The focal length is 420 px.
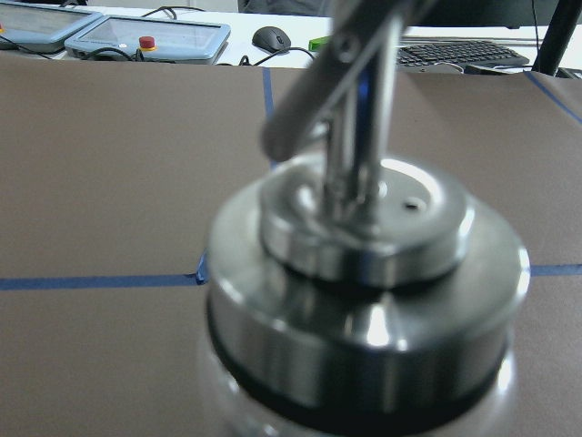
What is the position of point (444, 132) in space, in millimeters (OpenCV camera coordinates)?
(176, -98, 486)

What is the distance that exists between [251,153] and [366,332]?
1.042 ft

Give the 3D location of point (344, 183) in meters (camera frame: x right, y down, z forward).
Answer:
(0.018, -0.011, 0.141)

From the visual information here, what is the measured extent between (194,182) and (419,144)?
24.7 cm

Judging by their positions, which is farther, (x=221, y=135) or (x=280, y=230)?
(x=221, y=135)

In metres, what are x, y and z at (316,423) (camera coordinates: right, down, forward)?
(0.008, 0.065, 0.131)

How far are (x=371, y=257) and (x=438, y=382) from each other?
46 millimetres

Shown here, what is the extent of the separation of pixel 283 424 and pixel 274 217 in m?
0.075

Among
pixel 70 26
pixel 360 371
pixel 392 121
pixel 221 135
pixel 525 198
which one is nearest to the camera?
pixel 360 371

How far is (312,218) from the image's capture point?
0.137 meters

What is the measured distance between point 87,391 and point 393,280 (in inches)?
7.15

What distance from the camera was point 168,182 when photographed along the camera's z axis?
1.219 feet

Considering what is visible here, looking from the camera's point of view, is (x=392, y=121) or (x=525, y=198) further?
(x=392, y=121)

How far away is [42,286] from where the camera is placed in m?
0.272

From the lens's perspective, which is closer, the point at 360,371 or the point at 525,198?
the point at 360,371

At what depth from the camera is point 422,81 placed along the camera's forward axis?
606mm

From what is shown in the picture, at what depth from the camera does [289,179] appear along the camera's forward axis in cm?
15.6

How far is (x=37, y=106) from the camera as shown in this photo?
460mm

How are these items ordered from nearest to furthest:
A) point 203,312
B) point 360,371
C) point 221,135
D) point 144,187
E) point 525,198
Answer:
point 360,371, point 203,312, point 144,187, point 525,198, point 221,135

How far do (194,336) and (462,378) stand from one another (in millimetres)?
164

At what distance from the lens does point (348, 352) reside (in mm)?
121

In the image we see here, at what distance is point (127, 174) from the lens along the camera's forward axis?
14.77 inches

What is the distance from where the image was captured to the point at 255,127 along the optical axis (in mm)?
461
